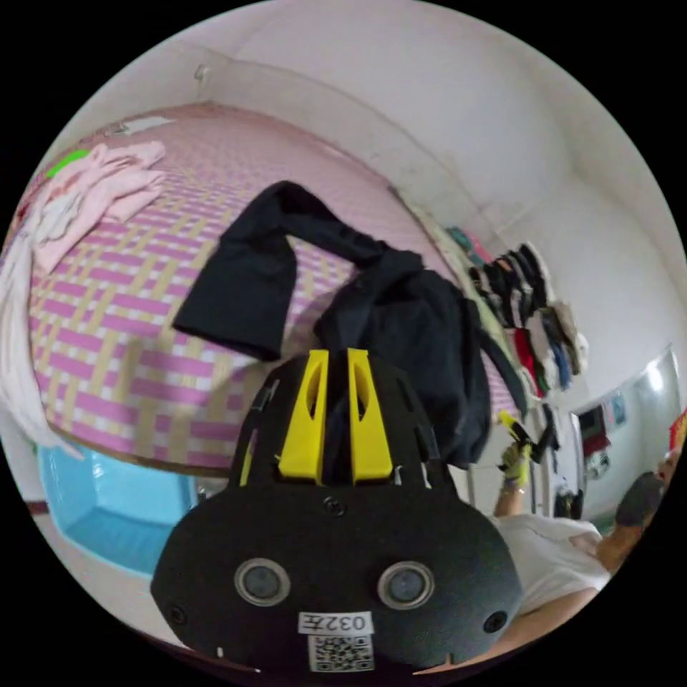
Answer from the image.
**Answer this for the image: the spot at (261, 464) closer to the camera than the spot at (284, 524)? Answer in JSON.**
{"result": false}

**Where along the depth axis is the spot at (373, 419), counting from the camera? (in cm) Answer in JSON.**
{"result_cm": 7.8}

**Not the pixel distance, the real one: how far is the spot at (373, 419) from the spot at (363, 451)? (in cm) Answer in JSON.**
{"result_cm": 1.5}

**Give the 3D distance separating the spot at (317, 527) and the spot at (384, 453). (in cm) Answer in JSON.**
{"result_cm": 3.4}

**please estimate depth for the spot at (317, 527)
(in cm) Answer in JSON.**
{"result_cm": 4.0}

**The spot at (261, 464) from the spot at (284, 524), distance? (in cm) Answer in JSON.**
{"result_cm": 2.5}

**Depth reading at the spot at (280, 427)? (in cm) Answer in JSON.**
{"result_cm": 7.3}

**camera to the spot at (384, 453) distance pls
(in cm) Answer in JSON.**
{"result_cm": 6.5}

